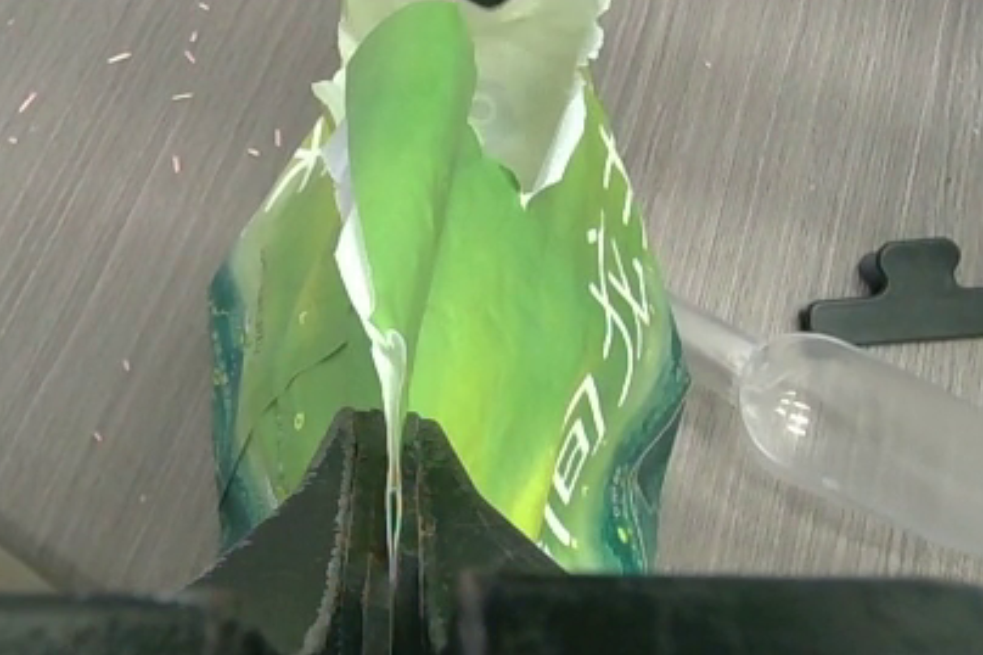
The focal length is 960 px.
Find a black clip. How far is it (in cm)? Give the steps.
Pixel: (920, 303)
Edges: (914, 242), (921, 339)
Size in the image = √((921 - 914)² + (339 - 242)²) = 97 px
Actual size ≈ 4.3 cm
Depth = focal length · actual size / size in the image = 960 · 4.3 / 97 = 42.6 cm
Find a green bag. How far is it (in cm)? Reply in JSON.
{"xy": [502, 264], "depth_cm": 18.7}
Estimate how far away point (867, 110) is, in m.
0.467
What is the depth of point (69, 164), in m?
0.479
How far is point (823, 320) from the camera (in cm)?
41.8
